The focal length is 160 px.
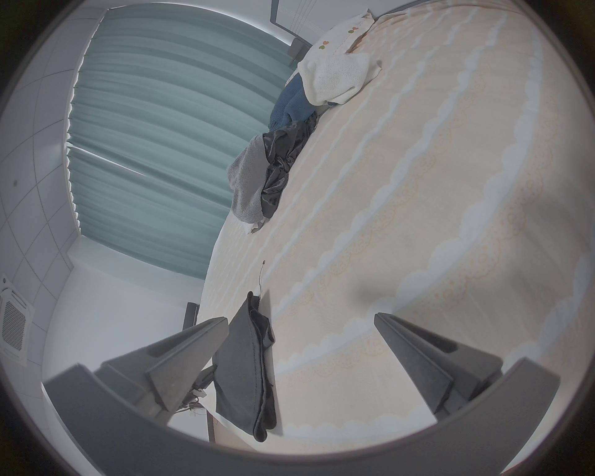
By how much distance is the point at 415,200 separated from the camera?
10.5 cm

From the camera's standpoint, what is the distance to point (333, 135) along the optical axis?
249mm

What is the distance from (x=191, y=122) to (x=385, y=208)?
1715 millimetres

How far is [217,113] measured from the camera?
1.081 meters

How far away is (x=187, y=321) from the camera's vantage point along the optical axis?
2.013m

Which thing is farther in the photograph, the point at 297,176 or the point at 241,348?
the point at 297,176

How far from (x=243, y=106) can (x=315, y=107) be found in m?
1.265

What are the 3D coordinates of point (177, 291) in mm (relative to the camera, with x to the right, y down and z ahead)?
(-1956, 864, 2178)

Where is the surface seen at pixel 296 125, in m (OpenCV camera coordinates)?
(-0.002, -0.259, 0.322)

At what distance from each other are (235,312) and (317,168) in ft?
1.219

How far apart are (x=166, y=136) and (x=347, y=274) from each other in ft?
6.114

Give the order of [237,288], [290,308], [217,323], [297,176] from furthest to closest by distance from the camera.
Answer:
1. [237,288]
2. [297,176]
3. [290,308]
4. [217,323]

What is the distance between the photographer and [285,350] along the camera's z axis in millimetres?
171

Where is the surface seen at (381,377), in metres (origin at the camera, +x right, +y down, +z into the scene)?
(0.057, 0.093, 0.079)

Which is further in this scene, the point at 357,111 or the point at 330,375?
the point at 357,111

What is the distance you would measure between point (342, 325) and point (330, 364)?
0.122 ft

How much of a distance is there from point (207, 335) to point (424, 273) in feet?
0.433

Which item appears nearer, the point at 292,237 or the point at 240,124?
the point at 292,237

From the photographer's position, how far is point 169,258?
2104mm

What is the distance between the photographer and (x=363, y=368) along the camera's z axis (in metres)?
0.092

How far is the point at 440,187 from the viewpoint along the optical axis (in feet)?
0.290

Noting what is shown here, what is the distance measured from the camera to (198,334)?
0.207 ft

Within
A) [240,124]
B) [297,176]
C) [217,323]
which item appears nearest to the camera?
[217,323]
